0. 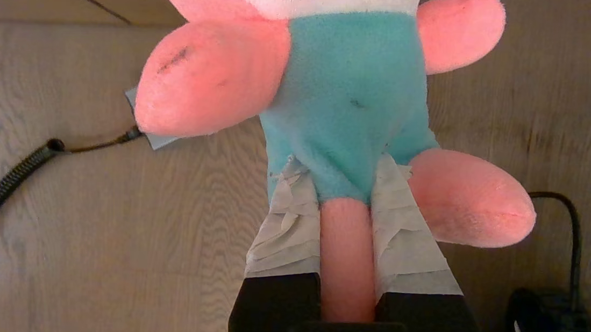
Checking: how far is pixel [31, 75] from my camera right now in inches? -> About 24.4 inches
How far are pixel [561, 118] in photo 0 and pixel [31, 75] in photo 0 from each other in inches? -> About 35.8 inches
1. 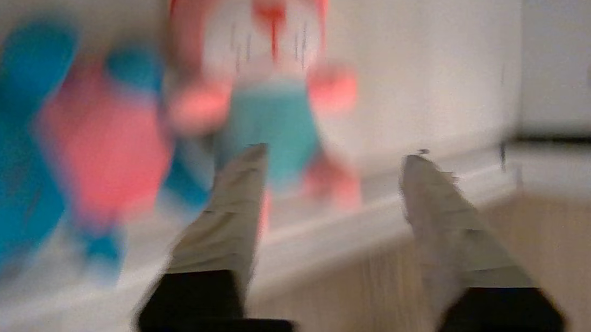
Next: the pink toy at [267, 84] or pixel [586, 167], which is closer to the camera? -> The pink toy at [267, 84]
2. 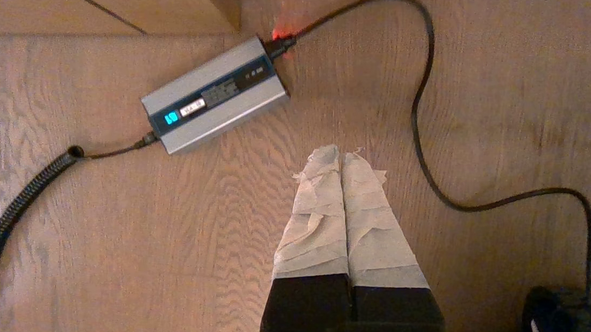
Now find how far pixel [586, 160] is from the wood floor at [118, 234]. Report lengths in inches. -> About 32.9 inches
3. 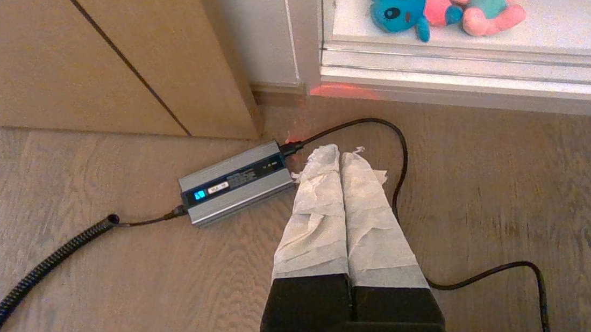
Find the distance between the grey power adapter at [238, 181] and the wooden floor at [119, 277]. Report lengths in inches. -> About 12.5 inches
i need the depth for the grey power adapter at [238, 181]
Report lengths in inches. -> About 28.4 inches
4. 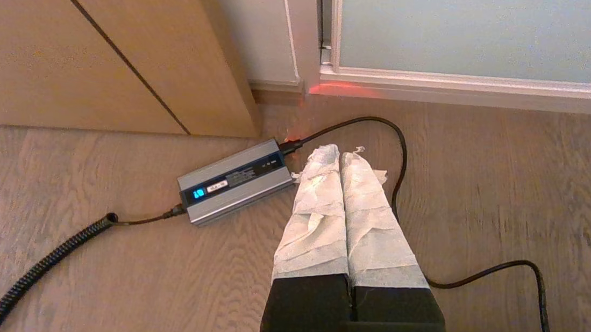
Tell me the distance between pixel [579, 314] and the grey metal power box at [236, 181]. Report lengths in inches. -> About 27.7 inches
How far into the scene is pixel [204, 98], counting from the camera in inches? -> About 25.2 inches
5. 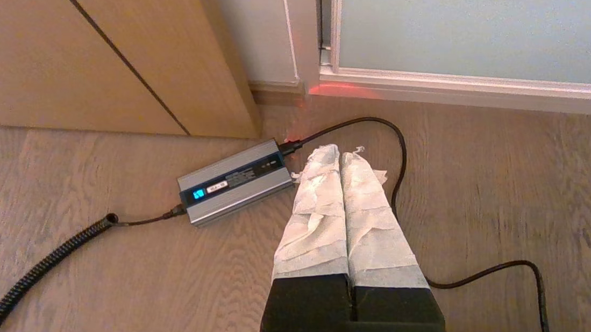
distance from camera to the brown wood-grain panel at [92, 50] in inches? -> About 20.9 inches
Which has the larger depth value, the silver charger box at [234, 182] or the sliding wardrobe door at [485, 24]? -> The silver charger box
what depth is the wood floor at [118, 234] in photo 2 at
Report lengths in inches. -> About 26.1 inches
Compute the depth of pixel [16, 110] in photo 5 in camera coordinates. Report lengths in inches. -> About 29.4 inches
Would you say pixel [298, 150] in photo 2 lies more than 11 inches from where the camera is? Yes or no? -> Yes
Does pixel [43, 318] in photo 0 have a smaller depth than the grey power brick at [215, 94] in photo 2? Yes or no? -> No
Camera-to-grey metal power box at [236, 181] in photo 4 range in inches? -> About 28.3 inches
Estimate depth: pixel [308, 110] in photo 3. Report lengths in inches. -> About 32.6 inches
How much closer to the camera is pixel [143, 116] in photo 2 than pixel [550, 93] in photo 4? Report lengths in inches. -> 3.9 inches
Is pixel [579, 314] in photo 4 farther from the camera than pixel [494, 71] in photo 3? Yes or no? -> No
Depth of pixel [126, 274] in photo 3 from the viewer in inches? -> About 28.7 inches
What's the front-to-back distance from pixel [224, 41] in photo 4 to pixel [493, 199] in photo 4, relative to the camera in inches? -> About 8.2 inches
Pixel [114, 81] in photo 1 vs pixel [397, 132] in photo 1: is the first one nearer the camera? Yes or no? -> Yes
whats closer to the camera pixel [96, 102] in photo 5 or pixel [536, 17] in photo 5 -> Pixel [536, 17] in photo 5
